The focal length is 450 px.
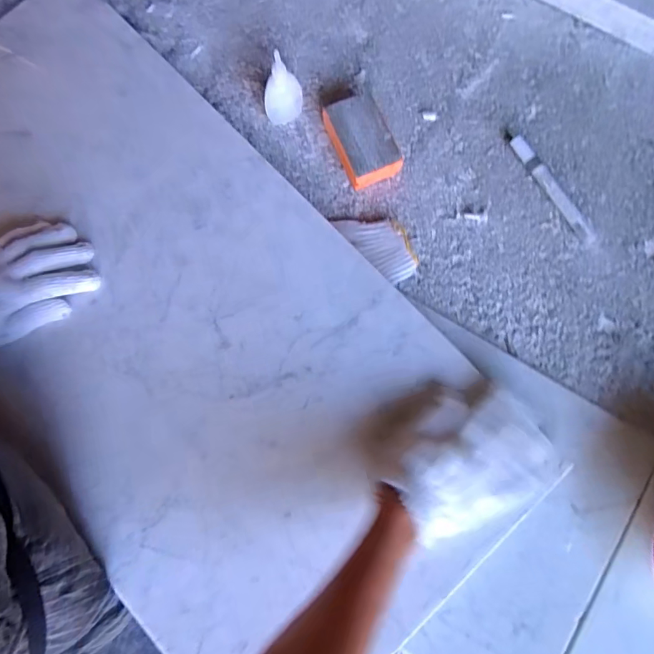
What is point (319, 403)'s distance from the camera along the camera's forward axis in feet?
1.46

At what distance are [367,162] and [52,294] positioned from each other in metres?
0.35

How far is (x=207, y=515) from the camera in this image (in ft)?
1.42

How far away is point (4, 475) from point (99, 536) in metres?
0.12

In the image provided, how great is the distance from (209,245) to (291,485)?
0.26 meters

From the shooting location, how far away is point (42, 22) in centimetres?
53.0

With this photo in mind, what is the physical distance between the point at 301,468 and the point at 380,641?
168 mm

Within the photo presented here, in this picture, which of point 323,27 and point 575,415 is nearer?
point 575,415

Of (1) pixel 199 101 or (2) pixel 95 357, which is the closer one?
(2) pixel 95 357

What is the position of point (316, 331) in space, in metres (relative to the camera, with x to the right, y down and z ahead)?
(-0.011, 0.005, 0.460)

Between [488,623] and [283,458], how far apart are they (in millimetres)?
254

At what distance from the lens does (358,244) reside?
0.49m

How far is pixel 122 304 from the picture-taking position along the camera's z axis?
0.47m

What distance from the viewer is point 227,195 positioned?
1.584ft

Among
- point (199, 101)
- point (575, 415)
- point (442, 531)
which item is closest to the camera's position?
point (442, 531)

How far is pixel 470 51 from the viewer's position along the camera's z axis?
537 mm

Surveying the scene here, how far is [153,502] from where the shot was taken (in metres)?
0.43

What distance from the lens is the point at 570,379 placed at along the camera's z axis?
47.2 centimetres

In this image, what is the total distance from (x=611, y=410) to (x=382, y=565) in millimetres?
293

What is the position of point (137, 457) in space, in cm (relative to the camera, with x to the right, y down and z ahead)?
(-18.8, 13.0, 44.3)

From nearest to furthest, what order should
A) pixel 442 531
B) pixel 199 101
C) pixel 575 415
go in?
pixel 442 531 → pixel 575 415 → pixel 199 101

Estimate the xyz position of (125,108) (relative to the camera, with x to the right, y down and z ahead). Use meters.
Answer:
(-0.233, -0.253, 0.515)

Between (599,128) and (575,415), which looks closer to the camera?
(575,415)
